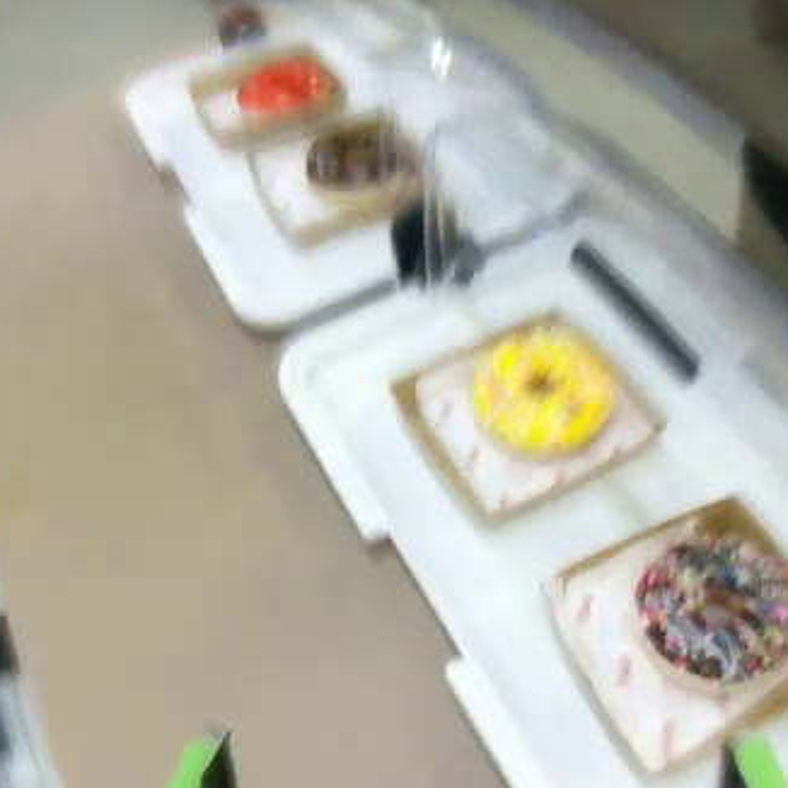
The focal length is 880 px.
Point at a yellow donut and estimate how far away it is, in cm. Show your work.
Position in the image: (540, 385)
Edges: (482, 360), (605, 422)
Apparent size = √((605 − 482)² + (422 − 360)²) = 138 px
Actual size ≈ 9.5 cm
Distance = focal length × actual size / apparent size = 880 × 9.5 / 138 = 60.6 cm
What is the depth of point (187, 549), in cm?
56.5
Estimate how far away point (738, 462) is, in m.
0.565
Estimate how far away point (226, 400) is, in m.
0.628
